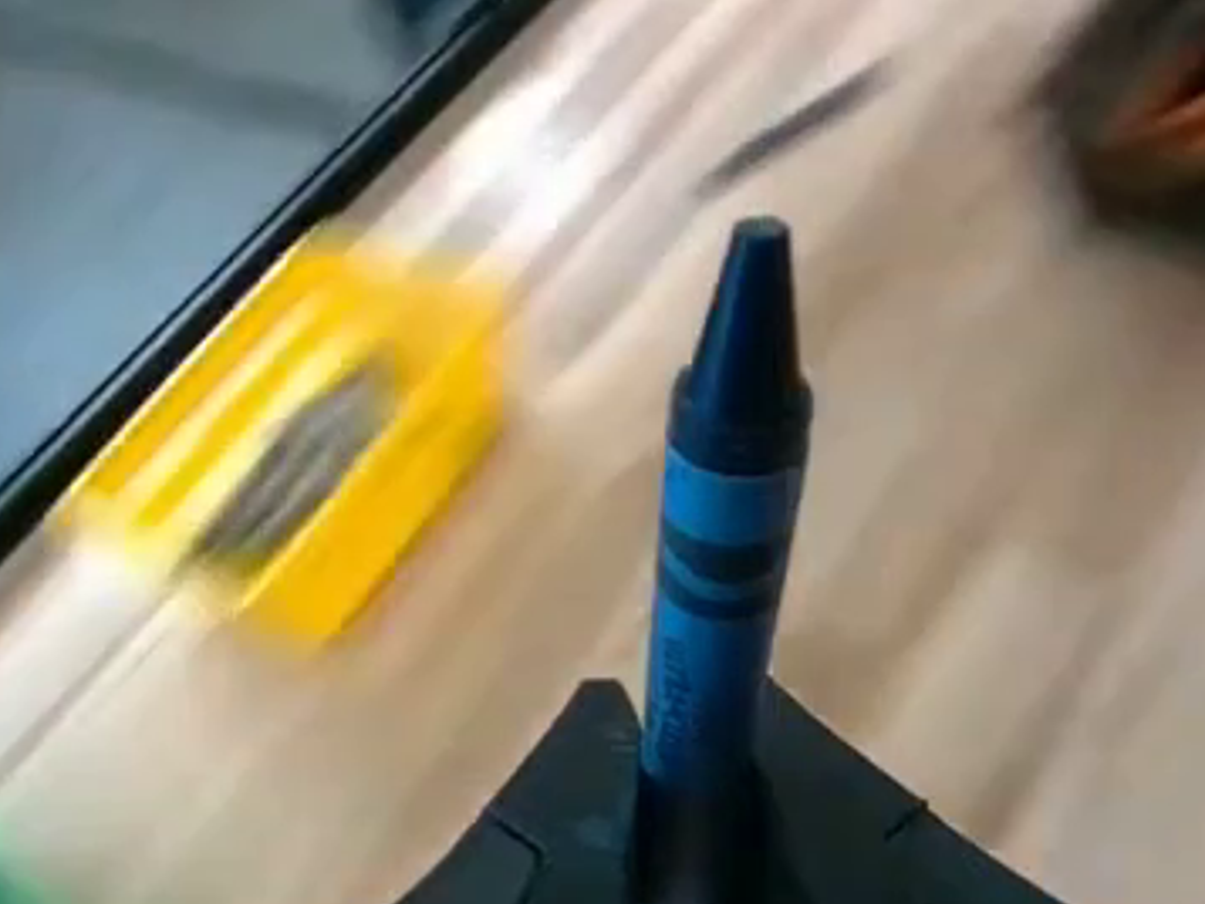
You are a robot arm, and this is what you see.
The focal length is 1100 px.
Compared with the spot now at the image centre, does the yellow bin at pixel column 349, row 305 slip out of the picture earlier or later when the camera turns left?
later

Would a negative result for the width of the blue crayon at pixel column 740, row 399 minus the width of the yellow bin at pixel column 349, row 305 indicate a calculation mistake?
no

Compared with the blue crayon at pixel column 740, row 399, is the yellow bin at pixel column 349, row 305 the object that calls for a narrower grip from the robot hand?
no

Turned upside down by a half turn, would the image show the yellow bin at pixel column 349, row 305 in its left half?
no

